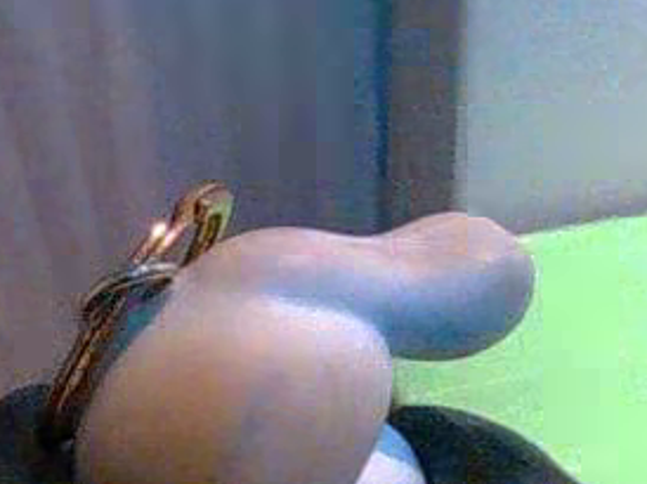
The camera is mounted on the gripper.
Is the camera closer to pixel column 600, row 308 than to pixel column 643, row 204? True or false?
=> true
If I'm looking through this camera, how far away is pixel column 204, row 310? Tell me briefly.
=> About 7.7 cm.
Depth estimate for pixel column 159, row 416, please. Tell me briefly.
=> Roughly 7.4 cm from the viewpoint.
